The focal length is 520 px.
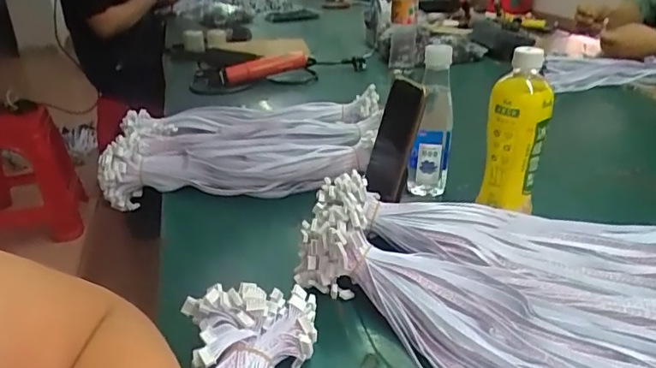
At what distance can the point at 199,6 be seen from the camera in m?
2.156

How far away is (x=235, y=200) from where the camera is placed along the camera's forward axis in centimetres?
69.2

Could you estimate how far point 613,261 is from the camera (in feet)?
1.675

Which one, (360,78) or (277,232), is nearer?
(277,232)

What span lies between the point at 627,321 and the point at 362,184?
0.285m

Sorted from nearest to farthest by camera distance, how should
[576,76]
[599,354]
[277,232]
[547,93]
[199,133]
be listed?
[599,354]
[547,93]
[277,232]
[199,133]
[576,76]

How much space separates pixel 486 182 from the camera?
1.963 ft

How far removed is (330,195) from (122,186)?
1.036ft

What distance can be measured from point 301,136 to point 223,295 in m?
0.389

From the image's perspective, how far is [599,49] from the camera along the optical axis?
1.243m

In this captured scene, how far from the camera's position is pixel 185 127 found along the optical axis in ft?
2.788

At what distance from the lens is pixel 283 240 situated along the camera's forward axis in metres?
0.611

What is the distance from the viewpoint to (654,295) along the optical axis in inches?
17.75

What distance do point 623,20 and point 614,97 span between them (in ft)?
0.848

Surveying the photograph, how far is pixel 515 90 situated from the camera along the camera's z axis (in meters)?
0.525

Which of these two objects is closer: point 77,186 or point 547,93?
point 547,93

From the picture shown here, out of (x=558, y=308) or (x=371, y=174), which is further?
(x=371, y=174)

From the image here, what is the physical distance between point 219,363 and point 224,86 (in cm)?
90.7

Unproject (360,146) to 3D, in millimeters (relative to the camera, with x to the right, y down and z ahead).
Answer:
(47, -53, 736)

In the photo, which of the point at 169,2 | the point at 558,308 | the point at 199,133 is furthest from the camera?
the point at 169,2

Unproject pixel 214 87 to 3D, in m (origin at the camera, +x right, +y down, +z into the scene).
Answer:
(-0.264, -0.224, 1.205)

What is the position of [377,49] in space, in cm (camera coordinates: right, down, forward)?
(15.1, -41.4, 158.9)

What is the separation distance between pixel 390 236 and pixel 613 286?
216 millimetres
